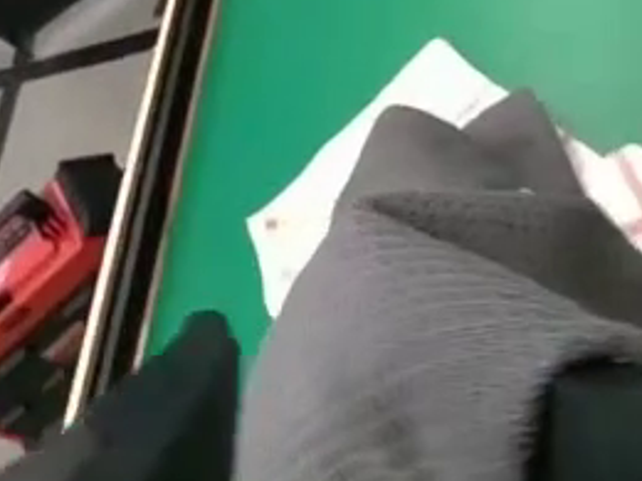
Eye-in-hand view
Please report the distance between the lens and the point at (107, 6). 222.9 centimeters
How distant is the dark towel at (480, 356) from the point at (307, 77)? 44.5 centimeters
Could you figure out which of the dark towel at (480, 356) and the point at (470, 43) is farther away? the point at (470, 43)
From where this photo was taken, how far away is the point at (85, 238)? 125.1 centimeters
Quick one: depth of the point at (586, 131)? 42.2 centimeters
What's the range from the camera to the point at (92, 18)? 223.1 centimeters
